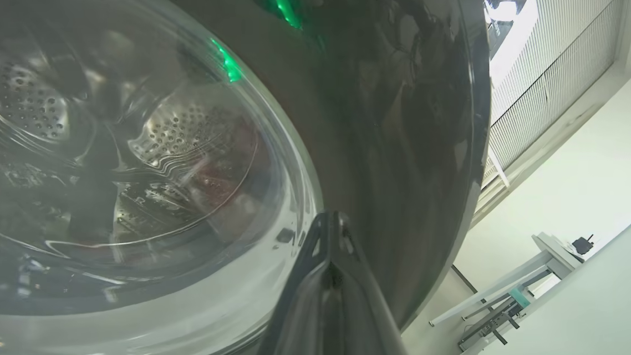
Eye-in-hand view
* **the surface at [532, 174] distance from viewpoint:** 7 feet
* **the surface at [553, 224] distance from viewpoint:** 6 feet
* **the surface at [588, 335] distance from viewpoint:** 3 feet
